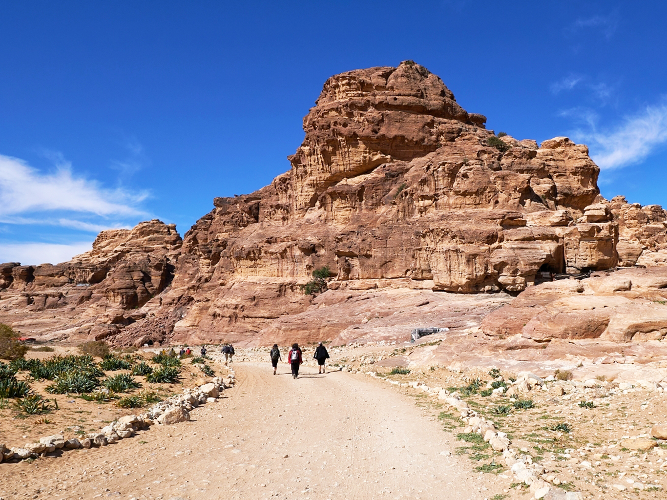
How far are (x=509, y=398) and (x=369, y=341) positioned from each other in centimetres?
1966

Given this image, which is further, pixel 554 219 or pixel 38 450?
pixel 554 219

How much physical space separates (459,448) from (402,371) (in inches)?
413

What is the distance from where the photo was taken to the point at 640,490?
17.5ft

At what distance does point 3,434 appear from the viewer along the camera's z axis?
795cm

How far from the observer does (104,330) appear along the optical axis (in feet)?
213

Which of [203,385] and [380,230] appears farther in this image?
[380,230]

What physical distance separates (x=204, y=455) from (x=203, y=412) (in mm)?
3894

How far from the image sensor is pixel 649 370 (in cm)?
1159

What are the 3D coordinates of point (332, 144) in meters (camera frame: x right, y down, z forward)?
(-0.16, -13.99, 58.00)

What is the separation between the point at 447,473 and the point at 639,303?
42.9 ft

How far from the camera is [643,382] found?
10.6m

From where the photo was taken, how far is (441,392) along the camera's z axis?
42.0ft

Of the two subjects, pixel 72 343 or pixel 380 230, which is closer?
pixel 380 230

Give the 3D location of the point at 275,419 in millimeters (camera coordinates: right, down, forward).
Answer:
(-1421, 4121, 10625)

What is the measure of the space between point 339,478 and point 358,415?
14.4 ft

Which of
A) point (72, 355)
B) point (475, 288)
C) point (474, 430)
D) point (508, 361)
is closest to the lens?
point (474, 430)

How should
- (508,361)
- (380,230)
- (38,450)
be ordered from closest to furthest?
(38,450)
(508,361)
(380,230)

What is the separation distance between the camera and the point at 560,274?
3753cm

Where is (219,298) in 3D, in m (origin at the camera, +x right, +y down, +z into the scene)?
(-15.08, 6.43, 57.69)

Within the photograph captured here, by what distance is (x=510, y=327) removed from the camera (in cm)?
1791

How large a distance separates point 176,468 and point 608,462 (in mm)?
6564

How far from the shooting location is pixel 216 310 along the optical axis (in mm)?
55062
